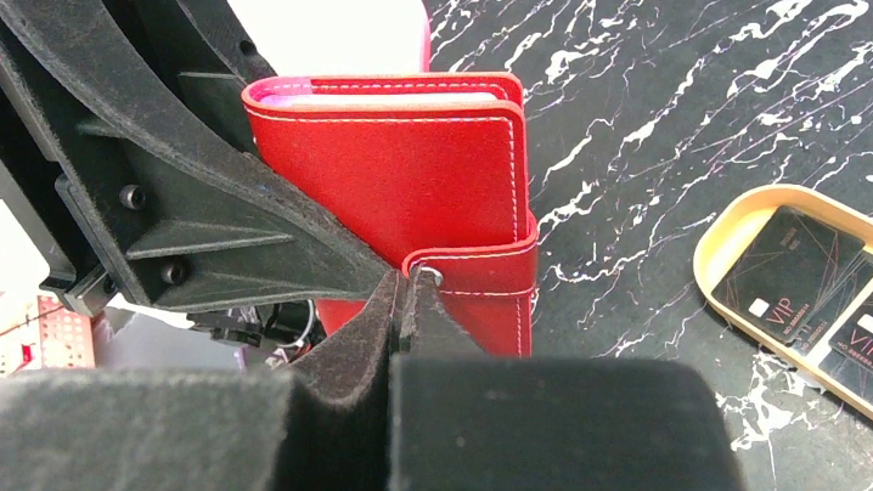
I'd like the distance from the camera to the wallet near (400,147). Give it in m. 0.128 m
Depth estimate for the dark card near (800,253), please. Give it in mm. 366 mm
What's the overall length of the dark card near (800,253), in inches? 3.3 in
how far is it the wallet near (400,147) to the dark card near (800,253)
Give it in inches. 14.1 in
